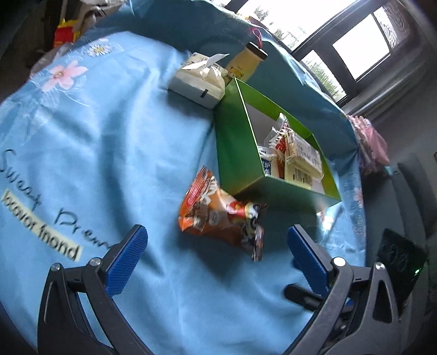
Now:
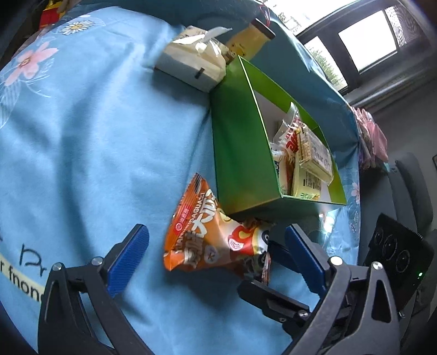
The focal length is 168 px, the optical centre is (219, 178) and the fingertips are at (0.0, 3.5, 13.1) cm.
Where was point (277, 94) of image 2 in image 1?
[268, 107]
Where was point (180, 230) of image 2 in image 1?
[191, 203]
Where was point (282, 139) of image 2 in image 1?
[272, 142]
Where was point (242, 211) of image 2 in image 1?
[239, 192]
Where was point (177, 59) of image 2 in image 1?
[186, 82]
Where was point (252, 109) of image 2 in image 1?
[244, 118]
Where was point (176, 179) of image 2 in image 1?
[188, 169]
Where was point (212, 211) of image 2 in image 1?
[215, 188]
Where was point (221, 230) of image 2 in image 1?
[221, 199]
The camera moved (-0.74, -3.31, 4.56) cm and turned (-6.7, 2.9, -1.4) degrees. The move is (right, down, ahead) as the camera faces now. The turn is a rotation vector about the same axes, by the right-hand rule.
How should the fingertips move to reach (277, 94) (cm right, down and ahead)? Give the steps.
In image 1: (268, 107)
Lens distortion: too large to triangulate
Estimated depth: about 25.5 cm
Right of the camera: about 10.2 cm
Down from the camera: about -14.8 cm
Offset = (right, down, depth) - fingertips = (10.2, -14.8, 25.5) - (0.0, 3.5, 13.1) = (10.2, -18.3, 12.4) cm
Between the fingers? no
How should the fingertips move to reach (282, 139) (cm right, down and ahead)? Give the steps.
In image 1: (272, 142)
Lens distortion: small
Without the rotation = (272, 142) rotated by (6.7, -2.9, 1.4) degrees = (265, 123)
Parallax in x = 265 - 282 = -17 px
Pixels from centre = 265 - 219 = 46 px
Depth = (focal length * move right - pixels from centre * move ahead) / parallax = (168 * (-0.74) - 46 * 4.56) / (-17) = (-124.32 - 209.76) / (-17) = -334.08 / (-17) = 19.7 cm
Right of the camera: about 7.9 cm
Down from the camera: about -4.9 cm
Offset = (right, down, depth) - fingertips = (7.9, -4.9, 19.7) - (0.0, 3.5, 13.1) = (7.9, -8.4, 6.6) cm
Between the fingers? no
